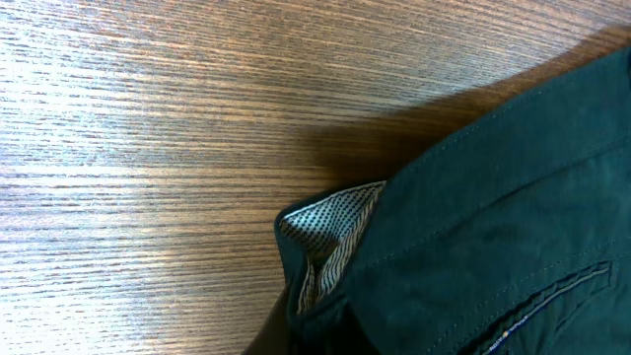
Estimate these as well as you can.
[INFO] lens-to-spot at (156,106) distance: 3.5 inches
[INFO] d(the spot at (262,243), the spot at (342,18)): 3.0 inches
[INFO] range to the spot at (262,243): 4.3 inches
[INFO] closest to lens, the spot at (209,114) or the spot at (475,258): the spot at (209,114)
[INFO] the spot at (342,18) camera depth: 3.9 inches
